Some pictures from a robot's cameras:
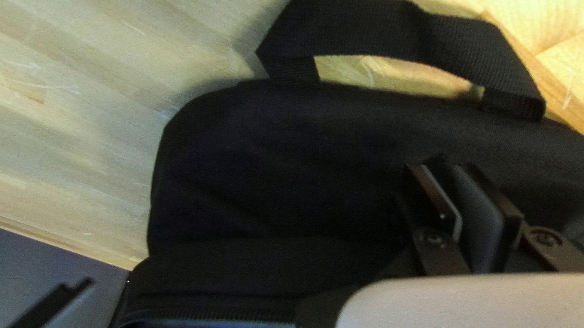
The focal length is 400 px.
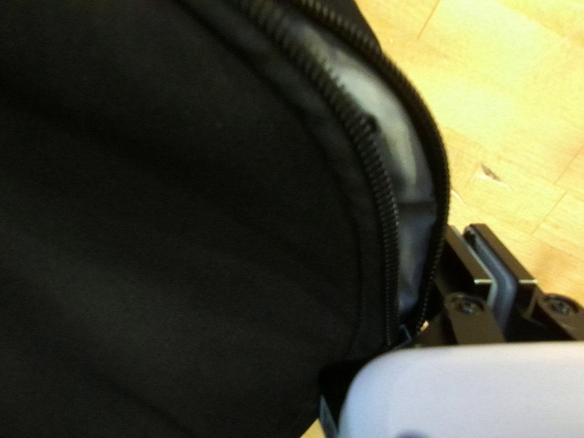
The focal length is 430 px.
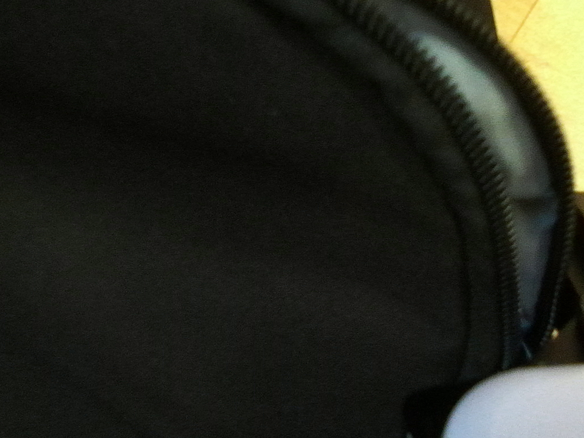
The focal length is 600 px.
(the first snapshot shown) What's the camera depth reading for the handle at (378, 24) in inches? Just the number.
6.1
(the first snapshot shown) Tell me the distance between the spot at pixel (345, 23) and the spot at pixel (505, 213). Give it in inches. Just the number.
3.6
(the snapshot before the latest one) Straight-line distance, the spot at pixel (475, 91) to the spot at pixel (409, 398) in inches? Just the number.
6.9
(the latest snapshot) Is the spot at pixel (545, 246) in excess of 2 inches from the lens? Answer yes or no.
yes
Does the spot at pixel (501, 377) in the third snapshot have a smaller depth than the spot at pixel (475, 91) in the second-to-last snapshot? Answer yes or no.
yes
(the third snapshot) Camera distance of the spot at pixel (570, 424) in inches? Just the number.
2.8
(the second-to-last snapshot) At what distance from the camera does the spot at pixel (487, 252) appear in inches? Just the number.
5.3
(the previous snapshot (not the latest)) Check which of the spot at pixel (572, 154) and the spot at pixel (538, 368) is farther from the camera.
spot at pixel (572, 154)
